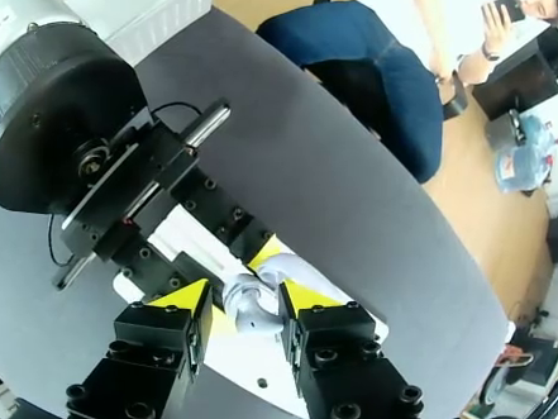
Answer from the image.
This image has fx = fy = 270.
pixel 227,143 distance from viewpoint (cm): 28.8
depth reading for pixel 440,275 (cm): 33.9
camera range gap pixel 198,61 over pixel 90,61 (cm): 23.4
nearest pick (pixel 404,36, pixel 261,8): pixel 404,36
depth to pixel 199,89 (cm): 28.6
